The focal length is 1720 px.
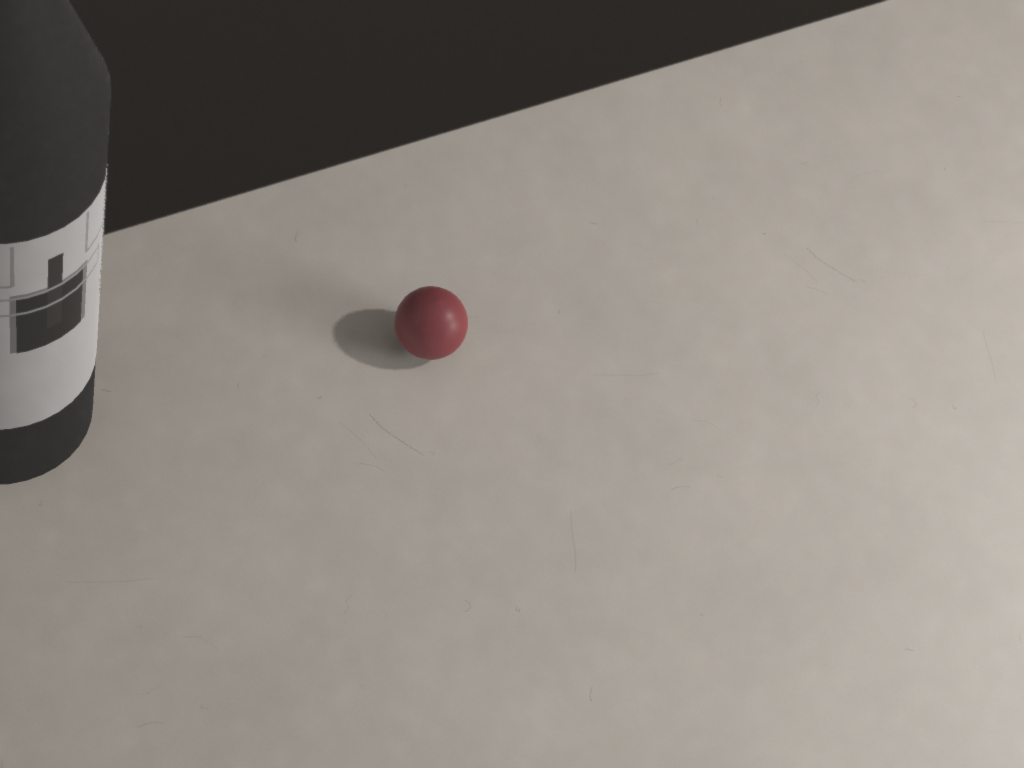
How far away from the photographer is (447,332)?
0.738 metres

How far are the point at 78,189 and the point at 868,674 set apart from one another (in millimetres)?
378

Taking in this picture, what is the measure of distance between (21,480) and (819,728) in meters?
0.335

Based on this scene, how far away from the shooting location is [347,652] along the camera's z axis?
670mm

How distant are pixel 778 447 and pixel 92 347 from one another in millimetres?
308

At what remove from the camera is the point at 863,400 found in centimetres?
80.4

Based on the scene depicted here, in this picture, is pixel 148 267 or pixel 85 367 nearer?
pixel 85 367

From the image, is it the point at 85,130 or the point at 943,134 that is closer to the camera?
the point at 85,130

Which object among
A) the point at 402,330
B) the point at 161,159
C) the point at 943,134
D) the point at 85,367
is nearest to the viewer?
the point at 85,367

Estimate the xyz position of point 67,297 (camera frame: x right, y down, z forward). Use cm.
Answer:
(-15.6, -3.0, 60.2)

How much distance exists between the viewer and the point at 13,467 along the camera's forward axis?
67.0 centimetres

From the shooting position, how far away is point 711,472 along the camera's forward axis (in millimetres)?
760

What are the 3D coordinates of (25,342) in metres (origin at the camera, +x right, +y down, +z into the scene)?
(-0.171, -0.015, 0.606)

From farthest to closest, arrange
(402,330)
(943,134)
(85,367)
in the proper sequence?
(943,134), (402,330), (85,367)

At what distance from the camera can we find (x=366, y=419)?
0.734 meters

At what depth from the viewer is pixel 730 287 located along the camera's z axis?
2.709 feet

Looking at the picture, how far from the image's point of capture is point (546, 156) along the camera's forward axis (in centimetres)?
84.8

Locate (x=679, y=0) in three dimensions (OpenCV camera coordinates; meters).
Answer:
(0.141, -0.323, 1.449)

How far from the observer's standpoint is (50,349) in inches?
24.36

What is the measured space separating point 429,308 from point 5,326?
19.9cm

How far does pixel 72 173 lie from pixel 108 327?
188 mm

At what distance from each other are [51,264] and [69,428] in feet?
0.367

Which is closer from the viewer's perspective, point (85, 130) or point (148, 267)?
point (85, 130)
